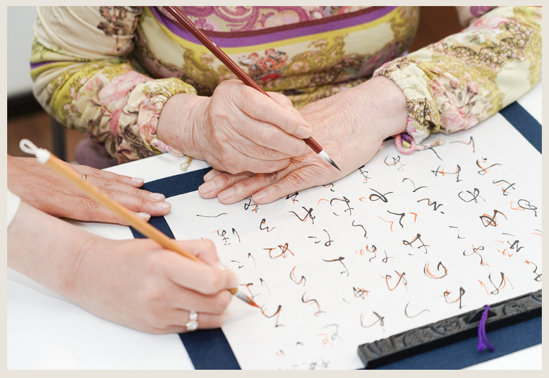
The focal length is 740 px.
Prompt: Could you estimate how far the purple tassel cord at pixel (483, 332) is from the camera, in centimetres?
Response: 56.8 cm

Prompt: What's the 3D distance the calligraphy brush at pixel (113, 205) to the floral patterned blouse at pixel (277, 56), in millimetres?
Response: 335 mm

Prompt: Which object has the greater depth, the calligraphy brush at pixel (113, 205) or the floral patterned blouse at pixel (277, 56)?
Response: the floral patterned blouse

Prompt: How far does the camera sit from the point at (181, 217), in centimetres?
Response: 65.7 cm

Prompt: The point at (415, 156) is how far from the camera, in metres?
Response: 0.722 m

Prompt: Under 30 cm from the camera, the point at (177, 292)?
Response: no

